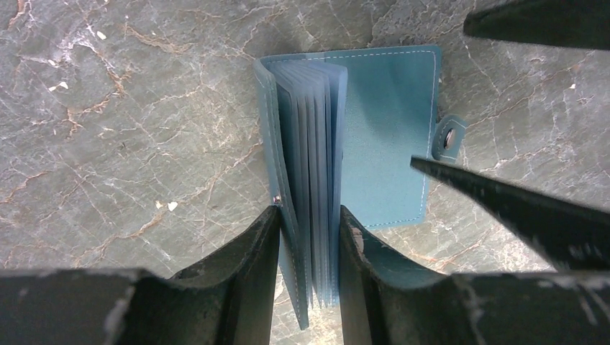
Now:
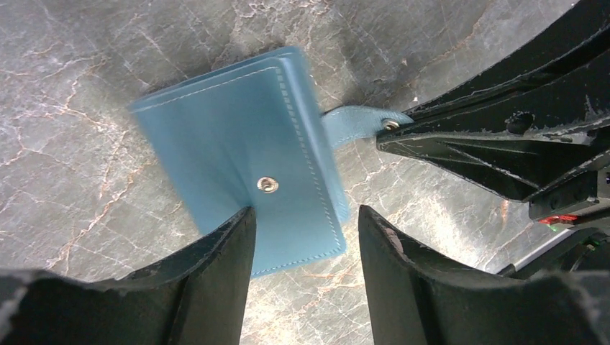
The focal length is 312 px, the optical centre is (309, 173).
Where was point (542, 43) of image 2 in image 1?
moved
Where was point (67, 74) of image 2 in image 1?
[250, 20]
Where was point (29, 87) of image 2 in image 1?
[219, 29]
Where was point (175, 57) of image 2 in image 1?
[342, 13]
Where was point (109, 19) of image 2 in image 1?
out of view
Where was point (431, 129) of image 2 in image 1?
moved
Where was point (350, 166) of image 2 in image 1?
[483, 148]
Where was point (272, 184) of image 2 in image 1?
moved
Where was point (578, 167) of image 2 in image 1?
out of view
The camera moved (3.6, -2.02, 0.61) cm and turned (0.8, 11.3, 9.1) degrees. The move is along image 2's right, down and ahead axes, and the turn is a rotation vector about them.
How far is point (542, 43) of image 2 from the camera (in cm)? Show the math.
In image 1: it moved, so can't triangulate
Depth by eye: about 11.0 cm
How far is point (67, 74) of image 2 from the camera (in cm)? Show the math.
In image 1: (250, 20)
Lens distortion: small
Corrected for the turn = (250, 20) rotated by (-0.8, -11.3, -9.1) degrees = (158, 32)
Parallax in x = 158 - 67 = 91 px
Pixels from centre = 158 - 309 = -151 px
Depth = (focal length * move right - pixels from centre * move ahead) / parallax = (312 * 3.6 - (-151) * 0.61) / 91 = (1123.2 - (-92.11)) / 91 = 1215.31 / 91 = 13.4 cm
